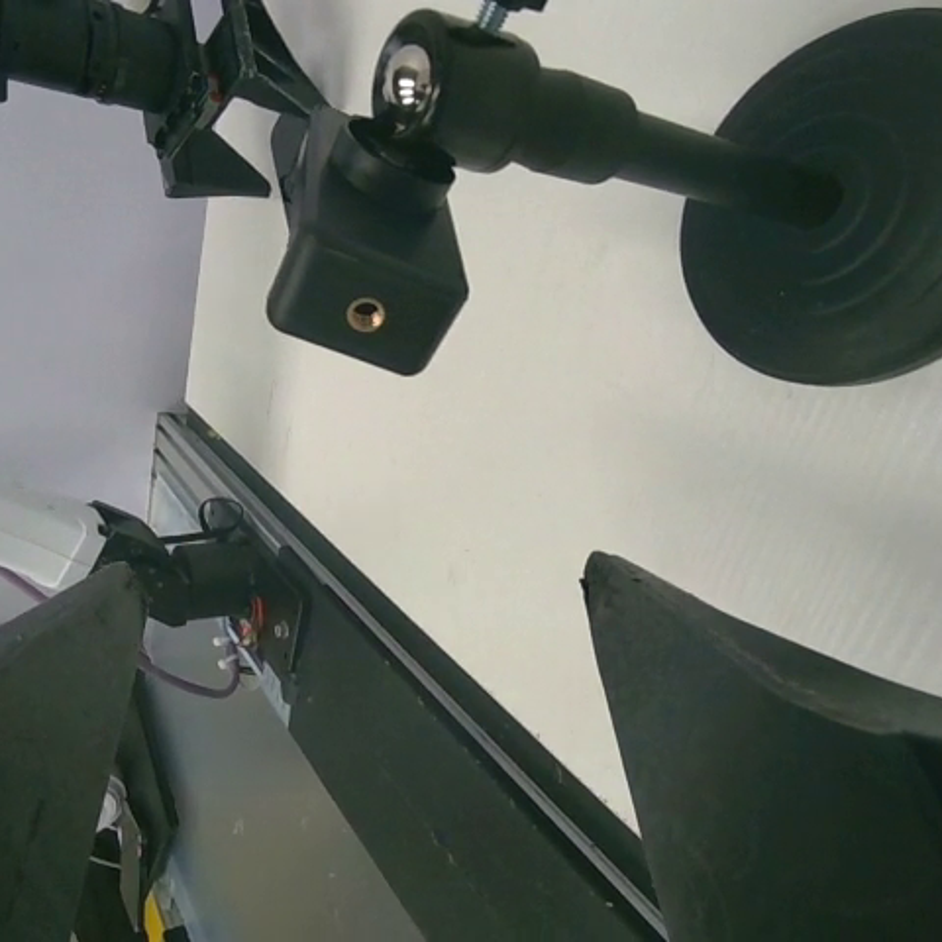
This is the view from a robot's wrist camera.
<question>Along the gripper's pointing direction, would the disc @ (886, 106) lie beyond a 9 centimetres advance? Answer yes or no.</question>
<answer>Yes</answer>
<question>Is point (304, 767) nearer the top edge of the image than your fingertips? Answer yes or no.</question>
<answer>No</answer>
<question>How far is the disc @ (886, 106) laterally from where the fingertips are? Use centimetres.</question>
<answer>right: 15</answer>
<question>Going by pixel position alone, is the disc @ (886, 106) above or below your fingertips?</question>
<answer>Above</answer>
